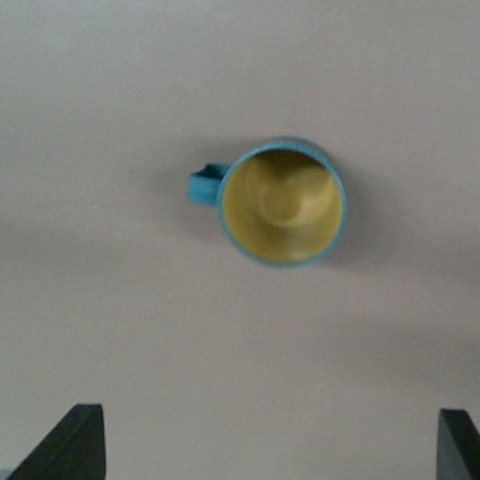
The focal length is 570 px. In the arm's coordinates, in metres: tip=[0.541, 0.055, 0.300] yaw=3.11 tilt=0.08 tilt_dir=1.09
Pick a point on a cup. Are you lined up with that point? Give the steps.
Cup: at (282, 203)
Going straight down, the gripper lands at: (309, 217)
Error right in the image ~ -0.021 m
Error up in the image ~ 0.012 m
Image right, in the arm's axes = (cos(yaw), sin(yaw)) = (cos(3.11), sin(3.11)) = (-1.000, 0.032)
Image up, in the arm's axes = (-sin(yaw), cos(yaw)) = (-0.032, -1.000)
Move = error right * image right + error up * image up = -0.021 * (-1.000, 0.032) + 0.012 * (-0.032, -1.000) = (0.021, -0.013) m
Goal = tip + move = (0.541, 0.055) + (0.021, -0.013) = (0.562, 0.042) m
Distance to move = sqrt(0.021**2 + (-0.013)**2) = 0.025 m
Lined up (within 0.02 m)? 0.025 >= 0.02, so no
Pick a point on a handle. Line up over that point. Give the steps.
Handle: at (207, 181)
Going straight down, the gripper lands at: (309, 217)
Error right in the image ~ -0.063 m
Error up in the image ~ 0.041 m
Image right, in the arm's axes = (cos(yaw), sin(yaw)) = (cos(3.11), sin(3.11)) = (-1.000, 0.032)
Image up, in the arm's axes = (-sin(yaw), cos(yaw)) = (-0.032, -1.000)
Move = error right * image right + error up * image up = -0.063 * (-1.000, 0.032) + 0.041 * (-0.032, -1.000) = (0.062, -0.043) m
Goal = tip + move = (0.541, 0.055) + (0.062, -0.043) = (0.603, 0.012) m
Distance to move = sqrt(0.062**2 + (-0.043)**2) = 0.075 m
Already lined up (within 0.02 m)? 0.075 >= 0.02, so no
